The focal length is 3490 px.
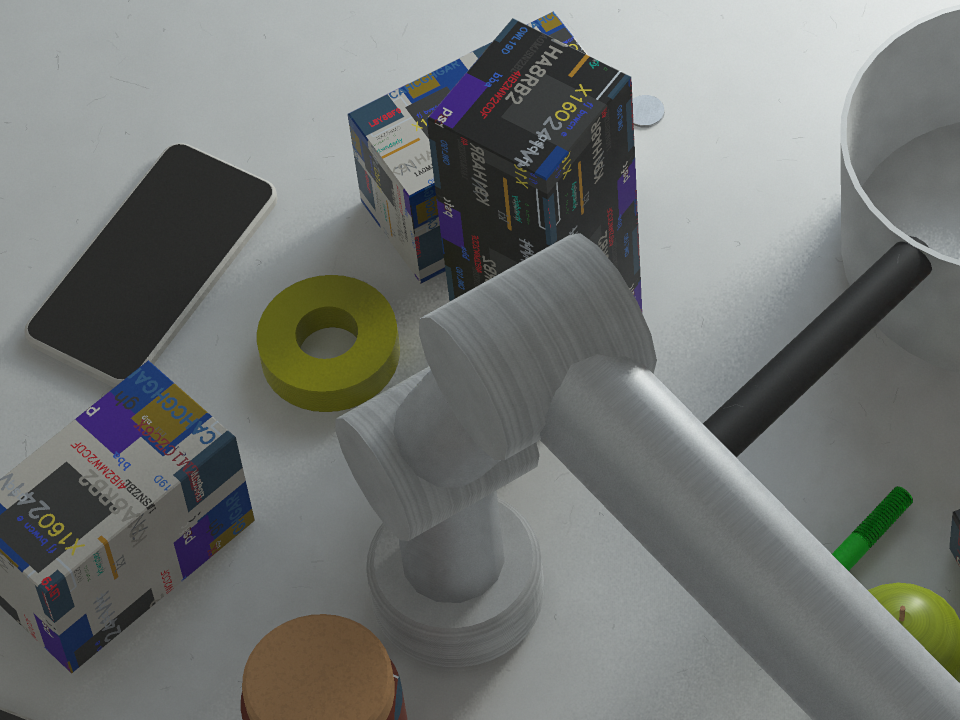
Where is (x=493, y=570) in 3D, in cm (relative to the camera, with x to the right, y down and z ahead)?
(0.6, 9.9, 164.5)

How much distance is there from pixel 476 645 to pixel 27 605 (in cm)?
21.5

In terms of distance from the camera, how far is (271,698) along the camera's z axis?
60.40 inches

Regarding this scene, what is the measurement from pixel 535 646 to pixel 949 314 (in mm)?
260

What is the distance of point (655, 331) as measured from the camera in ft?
5.81

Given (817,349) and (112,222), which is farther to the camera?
(112,222)

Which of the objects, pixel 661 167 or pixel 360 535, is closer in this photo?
pixel 360 535

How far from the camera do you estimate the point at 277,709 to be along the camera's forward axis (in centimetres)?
153.1

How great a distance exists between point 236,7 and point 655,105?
0.790 feet

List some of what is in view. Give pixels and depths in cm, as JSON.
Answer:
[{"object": "phone", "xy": [151, 264], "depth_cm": 180.5}, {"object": "coin", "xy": [647, 111], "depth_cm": 184.8}]

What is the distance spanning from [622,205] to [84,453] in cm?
28.3

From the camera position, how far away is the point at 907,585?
162.3 centimetres

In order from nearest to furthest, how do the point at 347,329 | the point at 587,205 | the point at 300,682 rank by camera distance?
1. the point at 300,682
2. the point at 587,205
3. the point at 347,329

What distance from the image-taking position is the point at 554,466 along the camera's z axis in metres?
1.73

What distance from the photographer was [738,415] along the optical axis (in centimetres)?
159.6

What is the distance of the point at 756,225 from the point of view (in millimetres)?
1804

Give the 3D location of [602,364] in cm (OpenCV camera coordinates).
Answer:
(4.7, 0.2, 133.3)

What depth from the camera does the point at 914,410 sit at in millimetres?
1735
